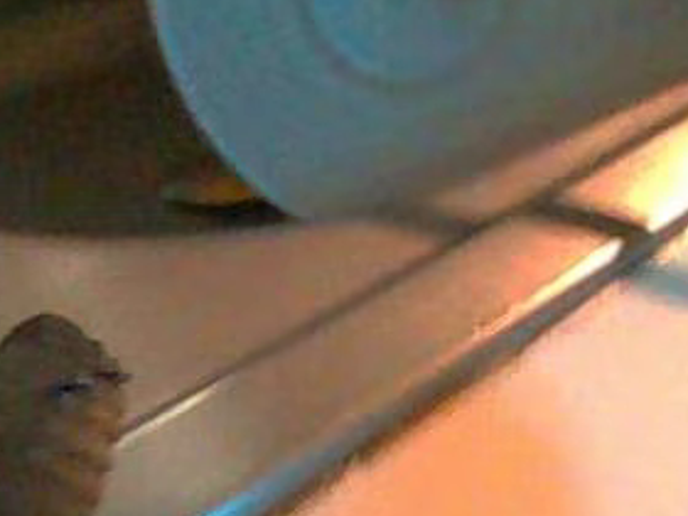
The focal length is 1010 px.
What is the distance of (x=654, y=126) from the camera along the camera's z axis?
0.22m

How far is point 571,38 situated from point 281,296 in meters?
0.16

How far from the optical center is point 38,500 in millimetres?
78

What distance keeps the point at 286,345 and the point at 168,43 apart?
4.70 inches

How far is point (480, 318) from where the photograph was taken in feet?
0.55

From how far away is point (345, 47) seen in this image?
11.37 inches

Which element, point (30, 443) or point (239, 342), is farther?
point (239, 342)

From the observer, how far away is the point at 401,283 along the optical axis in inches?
6.78

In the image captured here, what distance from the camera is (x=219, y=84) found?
0.27 meters

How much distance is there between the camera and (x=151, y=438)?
0.14 meters

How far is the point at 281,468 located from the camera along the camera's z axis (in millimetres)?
143

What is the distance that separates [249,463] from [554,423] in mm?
50

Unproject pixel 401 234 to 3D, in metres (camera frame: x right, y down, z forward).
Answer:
(0.010, -0.004, 0.184)

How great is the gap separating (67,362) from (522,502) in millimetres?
82

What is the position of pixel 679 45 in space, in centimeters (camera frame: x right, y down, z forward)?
(9.3, -5.9, 28.2)

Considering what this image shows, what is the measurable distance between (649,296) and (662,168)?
0.118 ft

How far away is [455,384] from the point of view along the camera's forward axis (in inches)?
6.33

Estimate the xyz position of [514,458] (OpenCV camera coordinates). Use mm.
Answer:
(26, 31, 154)
